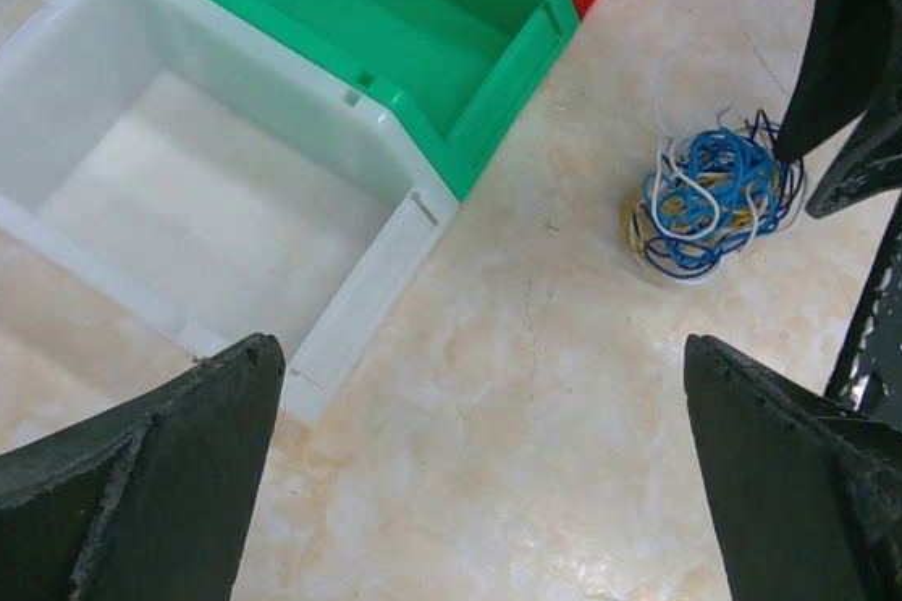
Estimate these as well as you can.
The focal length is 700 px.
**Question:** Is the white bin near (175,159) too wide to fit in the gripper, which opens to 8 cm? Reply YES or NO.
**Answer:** YES

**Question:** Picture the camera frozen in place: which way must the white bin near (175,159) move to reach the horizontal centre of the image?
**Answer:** Right

